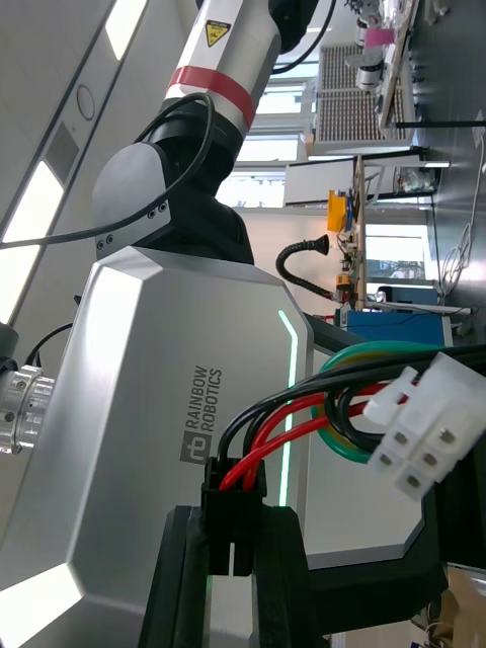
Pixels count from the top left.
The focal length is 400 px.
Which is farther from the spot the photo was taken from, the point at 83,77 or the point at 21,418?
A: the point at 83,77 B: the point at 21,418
A: the point at 83,77
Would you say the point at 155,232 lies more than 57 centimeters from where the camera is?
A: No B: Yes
A: No
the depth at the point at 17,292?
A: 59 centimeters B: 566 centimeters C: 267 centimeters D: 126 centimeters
C: 267 centimeters
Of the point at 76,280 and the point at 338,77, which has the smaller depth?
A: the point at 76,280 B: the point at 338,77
A: the point at 76,280
